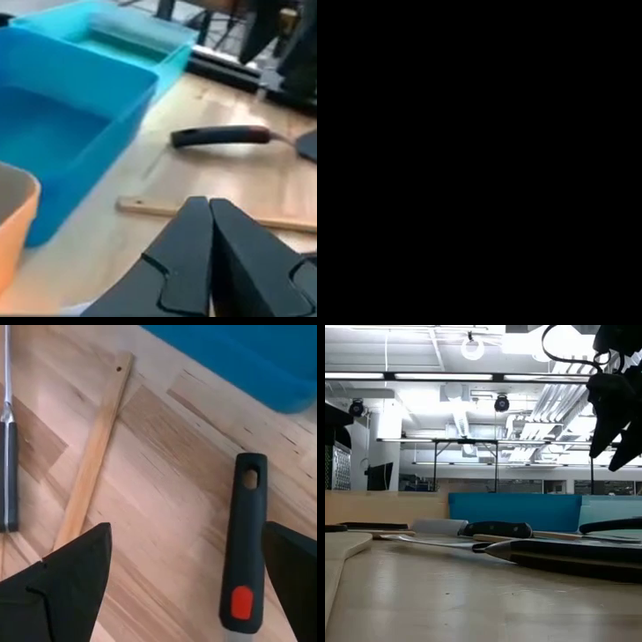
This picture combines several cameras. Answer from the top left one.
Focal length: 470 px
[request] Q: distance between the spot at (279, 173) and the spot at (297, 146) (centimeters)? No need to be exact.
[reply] Best guess: 8 centimetres.
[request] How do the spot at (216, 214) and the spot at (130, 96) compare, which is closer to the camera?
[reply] The spot at (216, 214) is closer to the camera.
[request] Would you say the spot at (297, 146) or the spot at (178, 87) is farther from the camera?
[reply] I'd go with the spot at (178, 87).
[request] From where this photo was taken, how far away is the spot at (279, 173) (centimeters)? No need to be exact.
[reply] Its depth is about 52 centimetres.
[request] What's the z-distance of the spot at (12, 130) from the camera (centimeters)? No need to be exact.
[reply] The camera is 47 centimetres from the spot at (12, 130).
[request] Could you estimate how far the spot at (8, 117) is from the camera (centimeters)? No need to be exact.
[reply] Roughly 49 centimetres.
